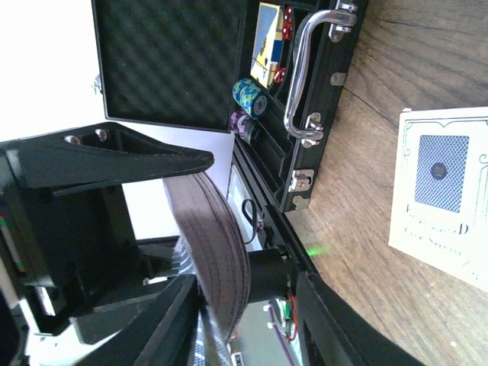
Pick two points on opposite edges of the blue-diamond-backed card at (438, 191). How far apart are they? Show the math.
Physical size ≈ 8.8 cm
Edges: (438, 110), (438, 268)
Apparent size = 268 - 110 = 158 px
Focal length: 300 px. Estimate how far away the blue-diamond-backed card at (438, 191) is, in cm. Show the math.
Distance = focal length × physical size / apparent size = 300 × 8.8 / 158 = 16.7 cm
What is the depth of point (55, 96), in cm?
47.4
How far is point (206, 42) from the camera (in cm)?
43.0
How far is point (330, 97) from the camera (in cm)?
26.9
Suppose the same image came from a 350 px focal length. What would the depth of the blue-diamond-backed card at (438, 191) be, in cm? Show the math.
Distance = focal length × physical size / apparent size = 350 × 8.8 / 158 = 19.5 cm
